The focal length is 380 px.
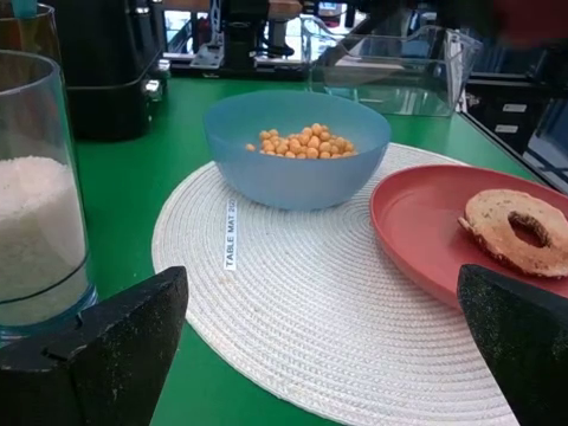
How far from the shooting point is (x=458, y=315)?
0.848ft

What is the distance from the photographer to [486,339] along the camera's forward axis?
0.092 m

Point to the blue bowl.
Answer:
(297, 154)

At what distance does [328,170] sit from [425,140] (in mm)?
281

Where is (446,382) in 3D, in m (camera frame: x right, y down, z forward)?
(0.093, 0.098, 0.216)

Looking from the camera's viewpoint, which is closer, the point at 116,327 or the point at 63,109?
the point at 116,327

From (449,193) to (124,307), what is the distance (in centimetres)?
34.8

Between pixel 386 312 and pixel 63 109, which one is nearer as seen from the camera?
pixel 63 109

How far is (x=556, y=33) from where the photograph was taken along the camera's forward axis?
0.175m

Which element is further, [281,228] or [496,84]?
[496,84]

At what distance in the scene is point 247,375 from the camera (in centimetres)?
21.6

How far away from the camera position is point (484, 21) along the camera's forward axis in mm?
181

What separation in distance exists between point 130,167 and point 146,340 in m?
0.363

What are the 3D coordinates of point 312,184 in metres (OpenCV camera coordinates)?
(0.023, -0.023, 0.308)

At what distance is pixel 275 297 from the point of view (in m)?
0.265

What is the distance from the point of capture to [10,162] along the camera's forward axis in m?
0.160

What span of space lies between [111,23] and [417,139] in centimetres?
39.4

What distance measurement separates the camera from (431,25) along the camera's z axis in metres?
0.661
